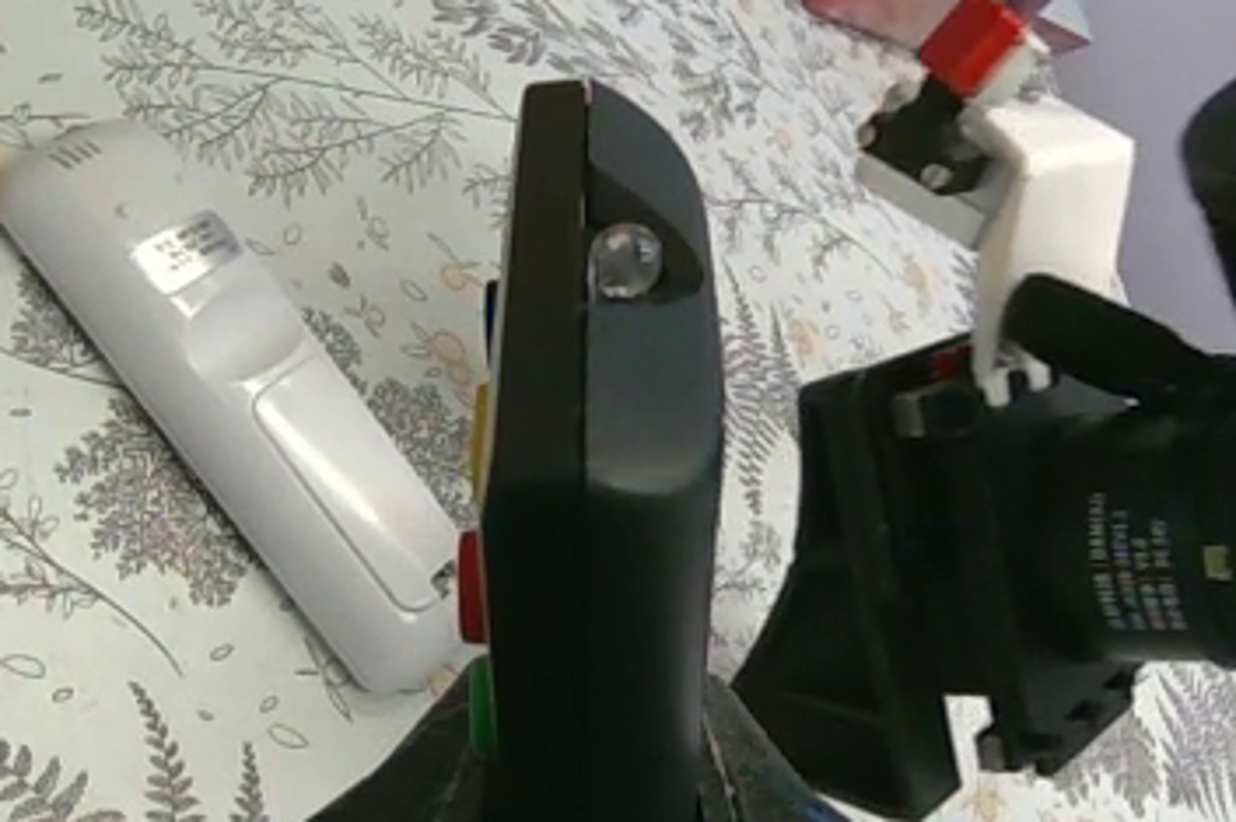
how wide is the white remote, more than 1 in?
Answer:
yes
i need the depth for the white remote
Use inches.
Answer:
11.5 in
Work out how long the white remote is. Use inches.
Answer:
5.5 in
